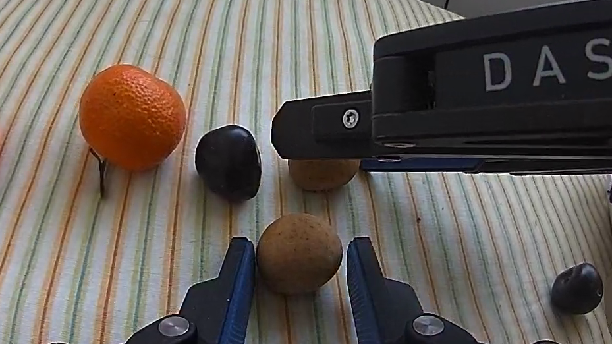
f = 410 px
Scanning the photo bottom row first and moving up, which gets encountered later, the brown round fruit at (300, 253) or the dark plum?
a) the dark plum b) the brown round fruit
a
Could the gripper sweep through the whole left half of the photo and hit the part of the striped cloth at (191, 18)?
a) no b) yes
b
